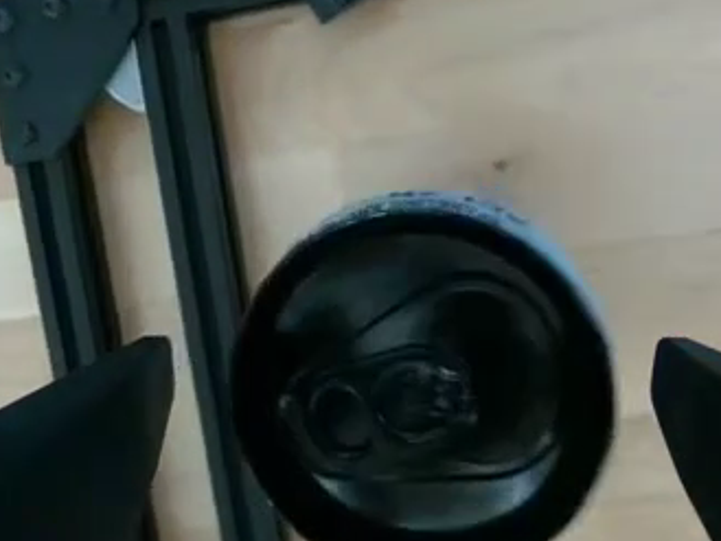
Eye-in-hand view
Question: pixel [529, 29] further than 10 cm from cam
A) Yes B) No
Answer: A) Yes

Question: pixel [193, 331] further than 18 cm from cam
A) Yes B) No
Answer: A) Yes

Question: pixel [713, 104] further than 47 cm from cam
A) No B) Yes
Answer: A) No

Question: pixel [134, 130] further than 10 cm from cam
A) No B) Yes
Answer: B) Yes

Question: pixel [347, 334] further than 20 cm from cam
A) No B) Yes
Answer: A) No

Question: pixel [31, 298] further than 70 cm from cam
A) No B) Yes
Answer: A) No

Question: Give me the range from the camera to pixel [454, 77].
A) 40.0 cm B) 24.7 cm C) 15.2 cm
Answer: B) 24.7 cm

